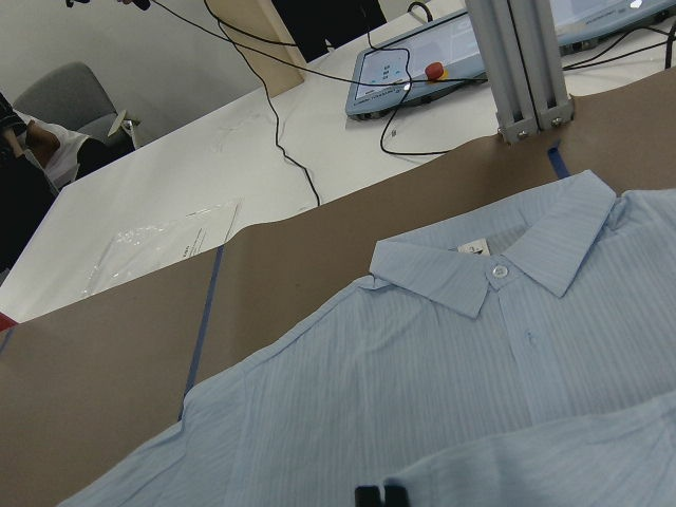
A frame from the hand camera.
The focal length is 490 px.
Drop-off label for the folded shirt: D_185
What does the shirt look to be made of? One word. Fabric
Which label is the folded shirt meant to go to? D_185
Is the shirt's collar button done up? Yes, it's fastened.
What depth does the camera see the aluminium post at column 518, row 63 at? About 433 mm
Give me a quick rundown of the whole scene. A light blue collared shirt is laid out on a brown-covered surface with strips of blue tape. Behind it is a white table with loose black cables, a clear plastic bag, a metal upright and a couple of blue-grey devices with screens. A grey chair and part of a person show at the left, and dark gripper tips poke in at the bottom.
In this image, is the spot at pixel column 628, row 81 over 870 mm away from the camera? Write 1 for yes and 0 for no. 0
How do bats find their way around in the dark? Most bats use echolocation, making high-pitched calls and listening for the echoes.
